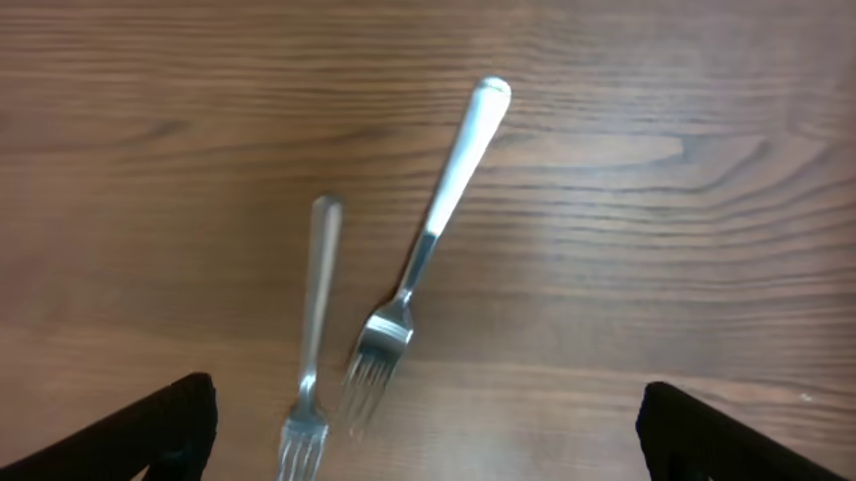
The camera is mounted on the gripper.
How far forward must the end effector still travel before its fingertips draw level with the shorter fork at column 317, row 321 in cm?
=> Along the tool axis, the shorter fork at column 317, row 321 sits beyond the tool tip by 12.6 centimetres.
teleop check: sideways distance from claw to the shorter fork at column 317, row 321 in cm?
=> Lining my fingers up with the shorter fork at column 317, row 321 takes a sideways move of 6.1 centimetres to the left.
Where along the depth axis is the longer fork at column 431, row 247, counting from the camera in cm?
=> The depth of the longer fork at column 431, row 247 is 22.8 centimetres.
